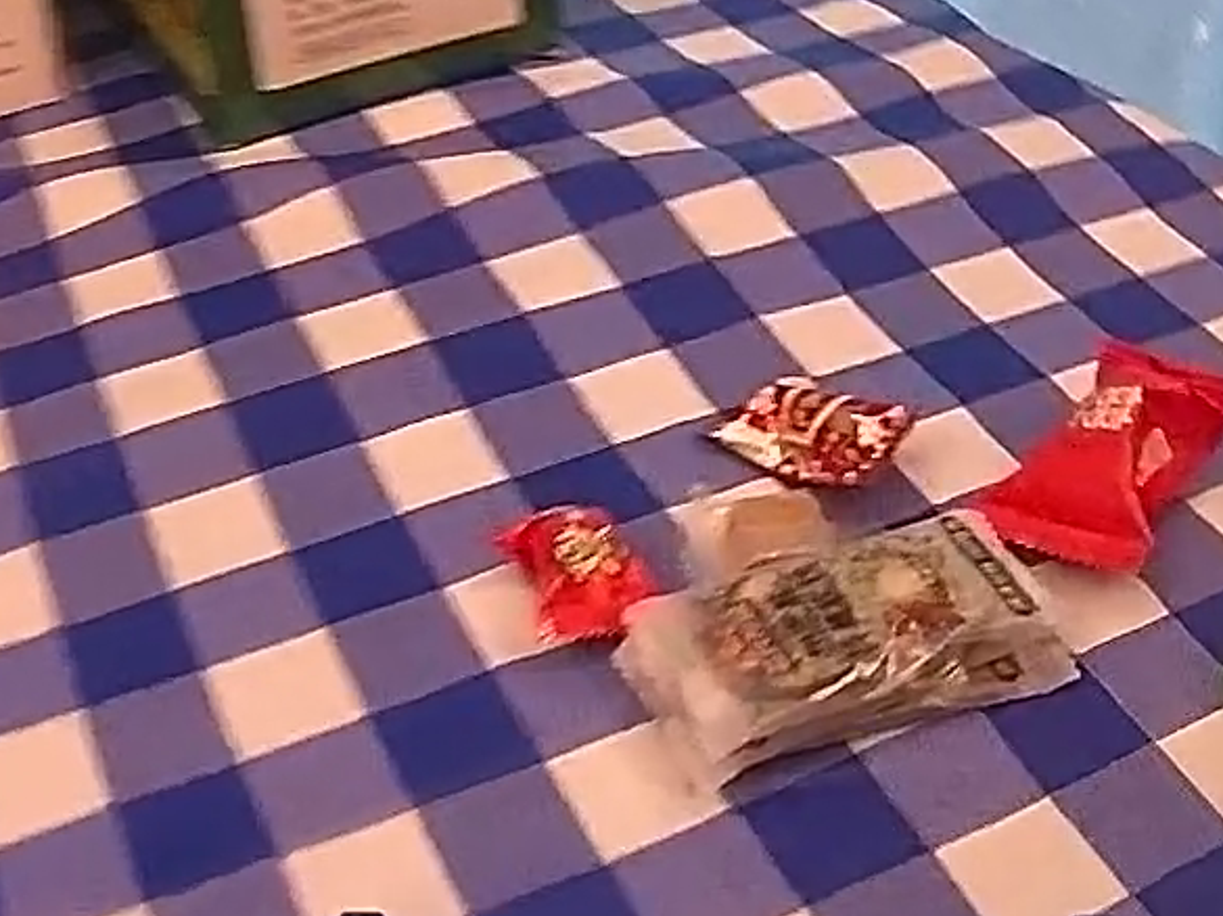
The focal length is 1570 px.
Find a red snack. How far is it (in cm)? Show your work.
Pixel: (584, 567)
Endpoints: (549, 509), (612, 636)
Span in pixels = sqrt((612 - 549)^2 + (636 - 509)^2) = 142 px
Actual span: about 3.1 cm
Distance = focal length * actual span / span in pixels = 1570 * 3.1 / 142 = 34.3 cm
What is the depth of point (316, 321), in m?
0.41
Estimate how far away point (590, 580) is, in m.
0.33
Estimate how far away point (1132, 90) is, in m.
0.95
